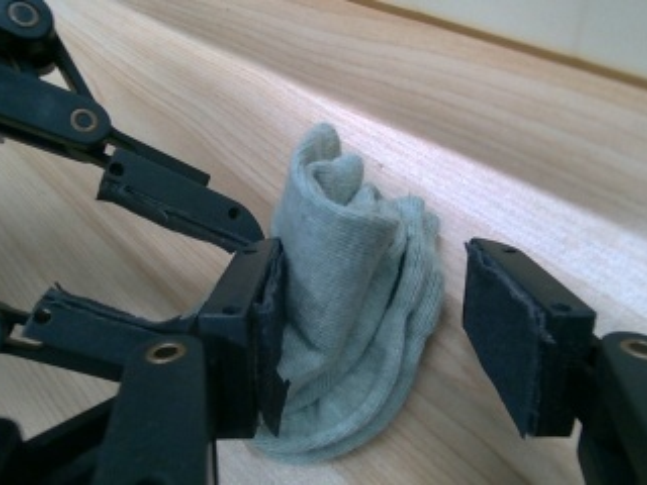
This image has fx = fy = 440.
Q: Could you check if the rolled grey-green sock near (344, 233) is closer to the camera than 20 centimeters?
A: yep
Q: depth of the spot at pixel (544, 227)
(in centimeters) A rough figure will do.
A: 12 centimeters
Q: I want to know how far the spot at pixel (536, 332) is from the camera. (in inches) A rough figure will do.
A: 3 inches
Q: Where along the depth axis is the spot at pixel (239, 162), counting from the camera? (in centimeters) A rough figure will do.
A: 16 centimeters
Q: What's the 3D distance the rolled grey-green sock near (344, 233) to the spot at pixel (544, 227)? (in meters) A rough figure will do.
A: 0.07 meters
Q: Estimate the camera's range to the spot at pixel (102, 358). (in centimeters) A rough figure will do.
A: 9 centimeters
